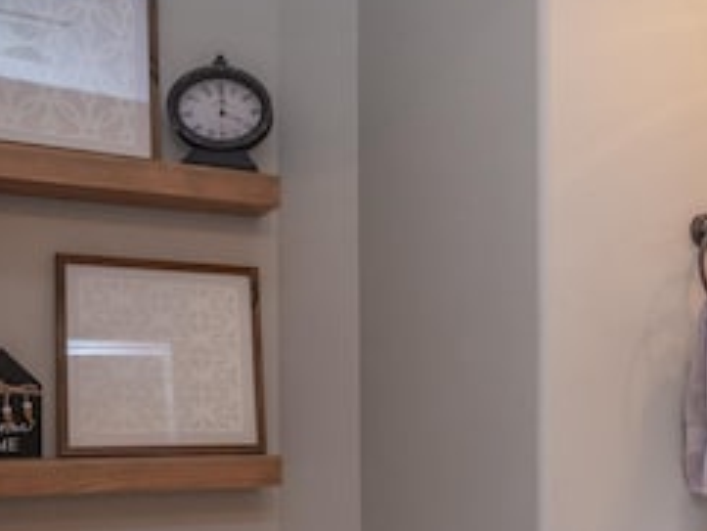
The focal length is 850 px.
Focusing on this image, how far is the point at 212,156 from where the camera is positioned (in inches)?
72.7

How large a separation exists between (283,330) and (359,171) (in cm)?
38

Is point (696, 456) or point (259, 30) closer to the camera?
point (696, 456)

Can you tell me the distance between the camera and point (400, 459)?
1612 millimetres

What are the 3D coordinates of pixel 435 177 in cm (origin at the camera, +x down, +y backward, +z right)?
(-15, -155, 15)

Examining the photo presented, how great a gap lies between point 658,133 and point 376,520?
934 mm

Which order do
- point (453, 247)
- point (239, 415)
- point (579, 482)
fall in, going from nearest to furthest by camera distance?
point (579, 482)
point (453, 247)
point (239, 415)

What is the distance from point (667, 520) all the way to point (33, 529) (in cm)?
120

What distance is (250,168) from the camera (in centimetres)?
185

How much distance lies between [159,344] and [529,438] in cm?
89

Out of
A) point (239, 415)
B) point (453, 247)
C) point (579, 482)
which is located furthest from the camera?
point (239, 415)

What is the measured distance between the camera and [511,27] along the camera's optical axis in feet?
4.36

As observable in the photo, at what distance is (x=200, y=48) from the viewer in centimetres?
198

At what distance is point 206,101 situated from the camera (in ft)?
6.19

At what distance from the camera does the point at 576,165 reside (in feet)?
4.05

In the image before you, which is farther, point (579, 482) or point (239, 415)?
point (239, 415)

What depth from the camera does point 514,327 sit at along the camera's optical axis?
125cm

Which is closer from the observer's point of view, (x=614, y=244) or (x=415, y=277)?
(x=614, y=244)

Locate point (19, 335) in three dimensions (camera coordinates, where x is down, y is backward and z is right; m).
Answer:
(0.15, -1.76, -0.62)

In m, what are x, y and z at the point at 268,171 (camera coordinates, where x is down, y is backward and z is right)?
(-0.19, -1.95, -0.17)

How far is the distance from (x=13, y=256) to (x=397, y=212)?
74 cm

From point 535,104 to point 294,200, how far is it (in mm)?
792

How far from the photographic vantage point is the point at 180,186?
1764mm
